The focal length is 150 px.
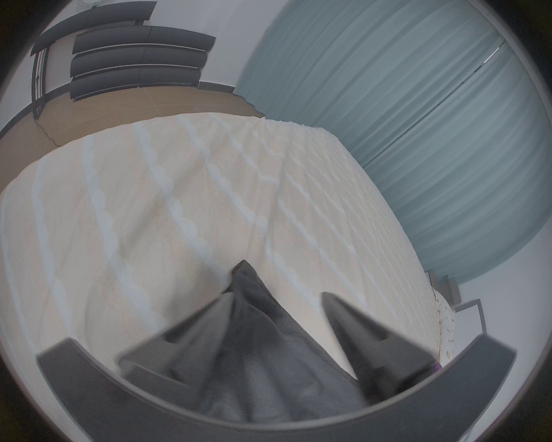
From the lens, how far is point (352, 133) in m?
1.045

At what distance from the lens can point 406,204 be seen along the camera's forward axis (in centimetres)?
101.3

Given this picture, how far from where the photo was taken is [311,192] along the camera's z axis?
12.06 inches

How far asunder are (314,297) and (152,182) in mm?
243

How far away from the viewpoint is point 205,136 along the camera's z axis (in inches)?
8.23

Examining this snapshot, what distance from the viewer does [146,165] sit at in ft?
0.440

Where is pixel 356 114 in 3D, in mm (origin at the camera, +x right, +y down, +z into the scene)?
(653, -855, 954)

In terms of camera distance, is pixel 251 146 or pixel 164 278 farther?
pixel 251 146

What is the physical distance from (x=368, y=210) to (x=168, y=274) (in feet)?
1.882

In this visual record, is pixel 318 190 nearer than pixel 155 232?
No

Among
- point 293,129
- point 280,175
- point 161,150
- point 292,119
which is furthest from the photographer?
point 292,119

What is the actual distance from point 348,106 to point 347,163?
76.2cm

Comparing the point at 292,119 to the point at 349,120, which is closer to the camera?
the point at 349,120

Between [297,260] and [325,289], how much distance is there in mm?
62

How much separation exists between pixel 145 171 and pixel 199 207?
0.259 feet

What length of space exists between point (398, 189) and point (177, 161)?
1.440 metres

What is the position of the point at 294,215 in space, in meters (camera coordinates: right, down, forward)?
(0.031, -0.008, 0.240)

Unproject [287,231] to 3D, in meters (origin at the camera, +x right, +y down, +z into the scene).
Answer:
(0.017, 0.015, 0.213)

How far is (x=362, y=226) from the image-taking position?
384mm

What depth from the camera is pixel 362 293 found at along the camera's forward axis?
243mm

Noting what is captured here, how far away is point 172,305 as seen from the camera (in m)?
0.100

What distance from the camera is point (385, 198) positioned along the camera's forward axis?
3.655ft

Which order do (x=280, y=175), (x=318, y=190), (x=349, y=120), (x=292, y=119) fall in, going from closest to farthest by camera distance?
(x=280, y=175) < (x=318, y=190) < (x=349, y=120) < (x=292, y=119)
